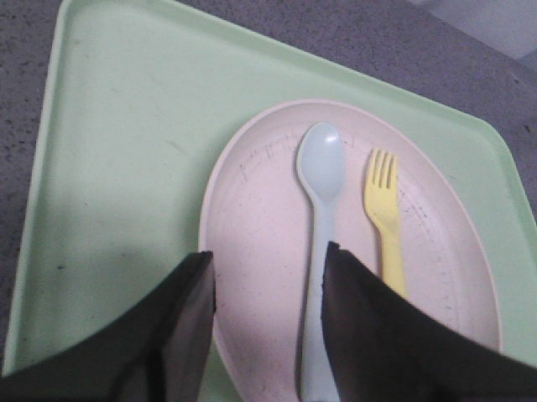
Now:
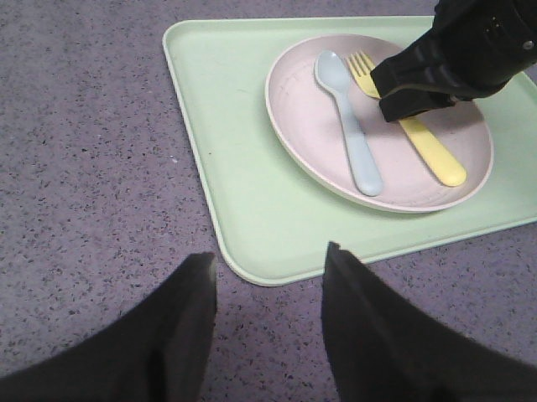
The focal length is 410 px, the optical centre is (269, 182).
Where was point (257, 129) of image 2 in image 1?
[171, 232]
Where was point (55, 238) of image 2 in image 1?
out of view
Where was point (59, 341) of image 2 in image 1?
out of view
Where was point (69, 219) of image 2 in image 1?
out of view
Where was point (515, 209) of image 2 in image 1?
out of view
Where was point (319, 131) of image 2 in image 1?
[272, 264]
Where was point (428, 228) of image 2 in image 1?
out of view
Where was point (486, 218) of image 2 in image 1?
out of view
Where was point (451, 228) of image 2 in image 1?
out of view
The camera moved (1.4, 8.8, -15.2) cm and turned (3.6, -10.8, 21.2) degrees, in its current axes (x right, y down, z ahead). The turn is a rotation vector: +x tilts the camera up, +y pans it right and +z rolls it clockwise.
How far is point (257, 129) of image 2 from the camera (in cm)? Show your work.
Match in image 1: (171, 232)
Lens distortion: small
Without the rotation = (171, 232) rotated by (-3.6, 10.8, -21.2) degrees = (277, 274)
Shift in y = 274 - 129 = 145 px
Pixels from centre = 274 - 182 = 92 px
Depth = (focal length * move down - pixels from centre * move ahead) / shift = (410 * 8.8 - 92 * (-15.2)) / 145 = (3608 - (-1398.4)) / 145 = 5006.4 / 145 = 34.5 cm
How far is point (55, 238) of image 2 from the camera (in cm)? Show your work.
Match in image 1: out of view, so can't triangulate
Depth ≈ 26.0 cm
